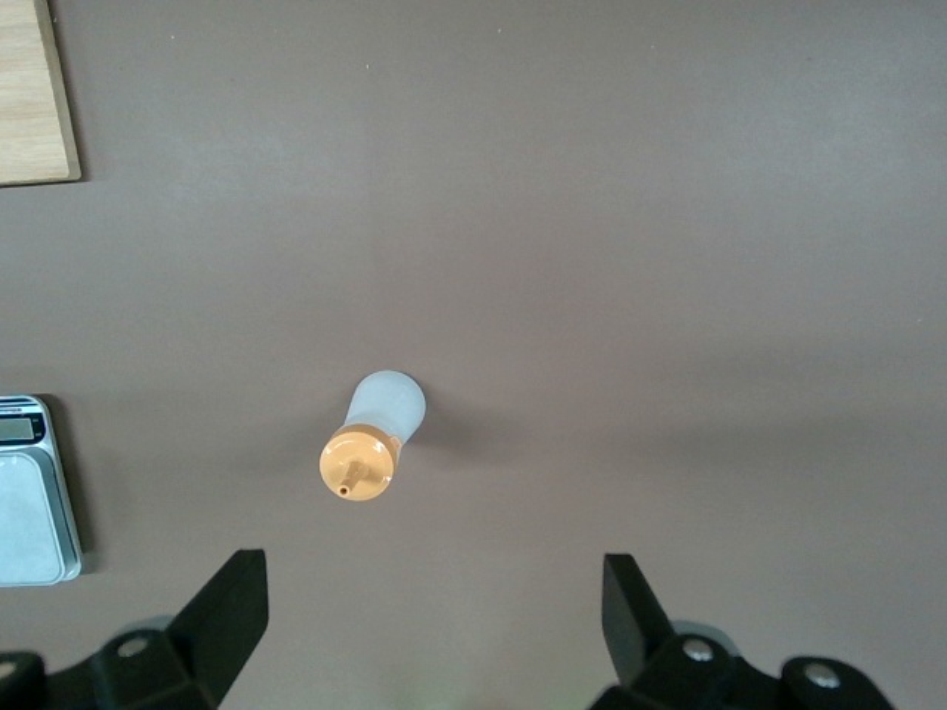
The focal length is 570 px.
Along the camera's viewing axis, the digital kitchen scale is 22.6 inches out.
